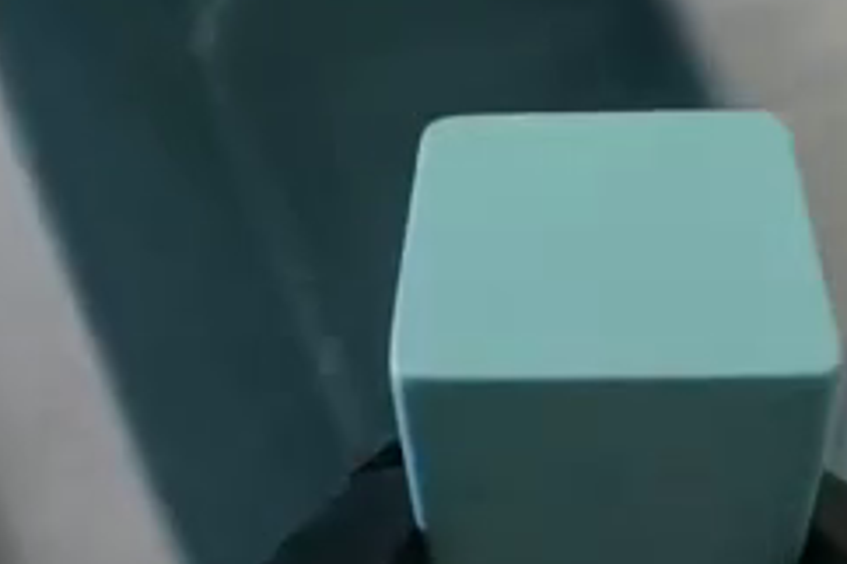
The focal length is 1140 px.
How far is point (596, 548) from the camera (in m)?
0.086
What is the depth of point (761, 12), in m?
0.216
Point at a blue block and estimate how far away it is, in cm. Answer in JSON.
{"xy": [614, 324], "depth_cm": 7.7}
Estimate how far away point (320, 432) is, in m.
0.222
